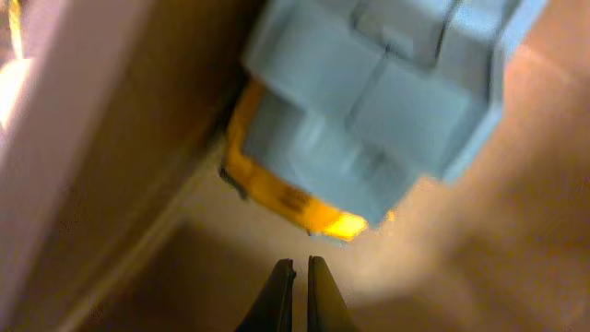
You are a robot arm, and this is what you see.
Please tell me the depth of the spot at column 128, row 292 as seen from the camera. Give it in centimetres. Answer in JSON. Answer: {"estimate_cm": 15.9}
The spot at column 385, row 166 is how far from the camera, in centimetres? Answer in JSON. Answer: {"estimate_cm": 6.6}
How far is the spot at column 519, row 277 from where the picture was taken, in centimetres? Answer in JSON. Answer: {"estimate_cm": 13.5}
